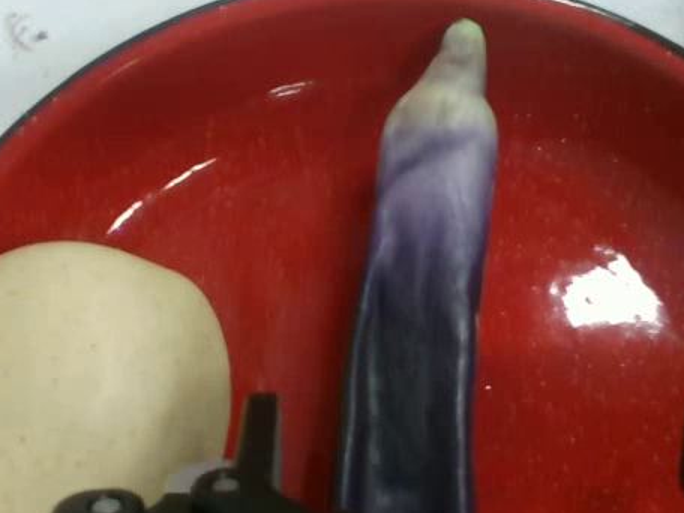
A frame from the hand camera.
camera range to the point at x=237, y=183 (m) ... 0.26
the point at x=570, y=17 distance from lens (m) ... 0.23
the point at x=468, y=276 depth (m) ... 0.21
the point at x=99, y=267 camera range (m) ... 0.19
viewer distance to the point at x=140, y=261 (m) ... 0.20
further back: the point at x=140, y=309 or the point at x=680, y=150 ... point at x=680, y=150
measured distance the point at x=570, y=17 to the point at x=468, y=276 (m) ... 0.07
